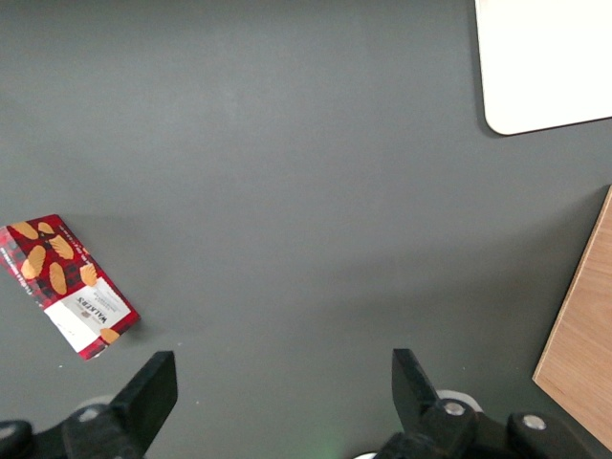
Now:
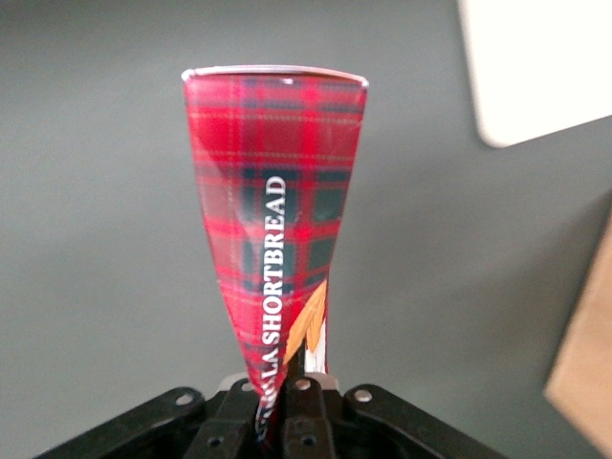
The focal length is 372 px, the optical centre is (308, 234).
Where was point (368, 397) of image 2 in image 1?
on the gripper
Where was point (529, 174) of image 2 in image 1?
[527, 162]
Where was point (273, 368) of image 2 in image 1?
moved
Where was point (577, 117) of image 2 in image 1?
[573, 116]
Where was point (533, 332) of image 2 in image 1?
[521, 314]
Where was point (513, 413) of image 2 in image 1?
[497, 396]
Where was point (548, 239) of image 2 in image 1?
[541, 225]
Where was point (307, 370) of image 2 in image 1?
moved
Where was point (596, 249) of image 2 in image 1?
[585, 241]
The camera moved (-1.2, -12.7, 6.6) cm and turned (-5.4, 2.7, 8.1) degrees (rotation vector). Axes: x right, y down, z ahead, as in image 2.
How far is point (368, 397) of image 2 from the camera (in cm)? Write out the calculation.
Match in image 1: it moves with the camera, so can't triangulate
Depth ≈ 10.6 cm
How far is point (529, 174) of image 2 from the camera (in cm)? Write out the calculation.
Match in image 1: (527, 162)
Lens distortion: small
With the camera's turn undone = (527, 162) rotated by (5.4, -2.7, -8.1) degrees = (495, 98)
Disparity in y = 98 − 174 = -76 px
Pixels from centre = 98 − 234 = -136 px
Depth = (focal length × move down − pixels from centre × move ahead) / disparity = (372 × (-12.7) − (-136) × 6.6) / (-76) = (-4724.4 − (-897.6)) / (-76) = -3826.8 / (-76) = 50.4 cm
